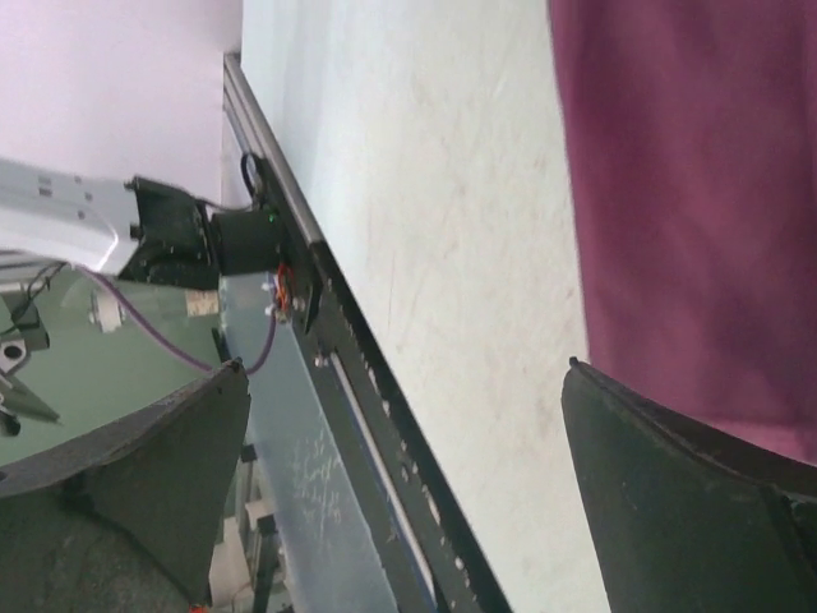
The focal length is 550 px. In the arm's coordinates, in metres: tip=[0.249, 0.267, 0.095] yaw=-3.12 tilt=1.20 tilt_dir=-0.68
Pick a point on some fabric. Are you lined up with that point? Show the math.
Fabric: at (757, 109)
Going straight down, the gripper lands at: (613, 331)
Error right in the image ≈ 0.039 m
Error up in the image ≈ 0.067 m
Image right, in the arm's axes = (cos(yaw), sin(yaw)) = (cos(-3.12), sin(-3.12)) = (-1.000, -0.022)
Image up, in the arm's axes = (-sin(yaw), cos(yaw)) = (0.022, -1.000)
Move = error right × image right + error up × image up = 0.039 × (-1.000, -0.022) + 0.067 × (0.022, -1.000) = (-0.038, -0.068) m
New position = tip + move = (0.249, 0.267) + (-0.038, -0.068) = (0.211, 0.199) m
Distance to move = √((-0.038)² + (-0.068)²) = 0.078 m
Lined up (within 0.02 m)? 0.078 ≥ 0.02, so no
